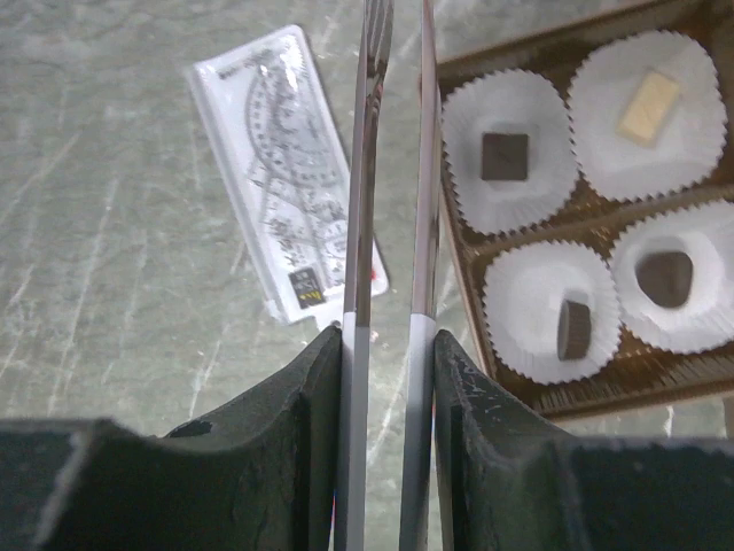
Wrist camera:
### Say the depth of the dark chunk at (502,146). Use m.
0.28 m

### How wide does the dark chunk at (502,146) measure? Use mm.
26 mm

